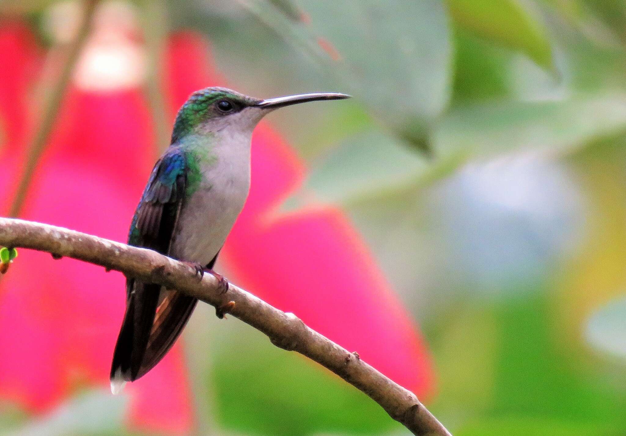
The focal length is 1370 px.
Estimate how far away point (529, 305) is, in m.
0.55
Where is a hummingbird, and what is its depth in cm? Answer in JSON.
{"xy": [190, 215], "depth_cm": 37.7}
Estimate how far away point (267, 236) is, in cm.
42.8
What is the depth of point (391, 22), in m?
0.31
